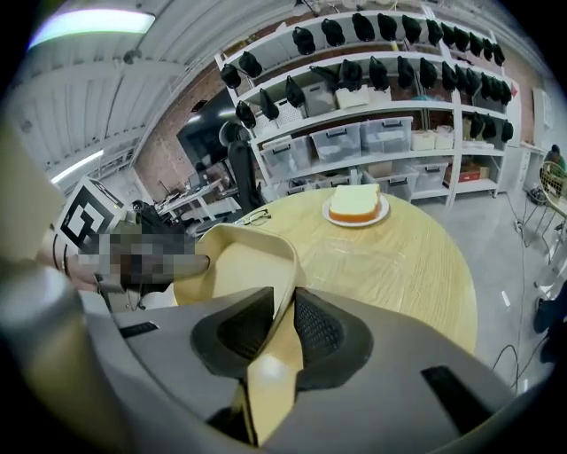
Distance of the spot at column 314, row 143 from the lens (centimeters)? 111.3
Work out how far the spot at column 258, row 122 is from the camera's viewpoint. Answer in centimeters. 106.3
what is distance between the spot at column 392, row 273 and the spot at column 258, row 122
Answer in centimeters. 140.6
